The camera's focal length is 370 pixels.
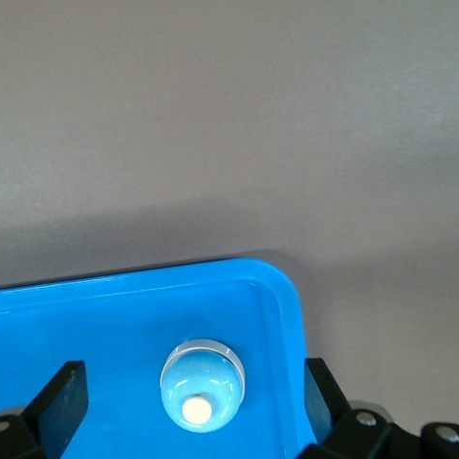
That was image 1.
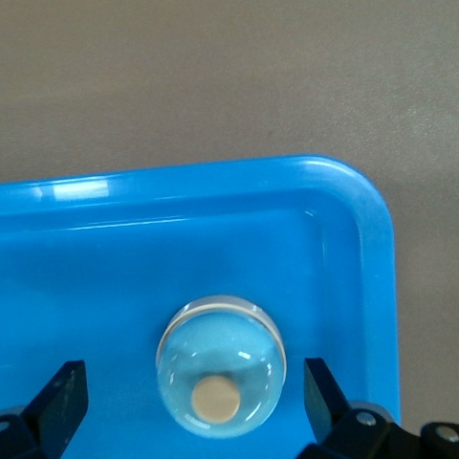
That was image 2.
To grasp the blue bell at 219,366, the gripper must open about 6.0 cm.
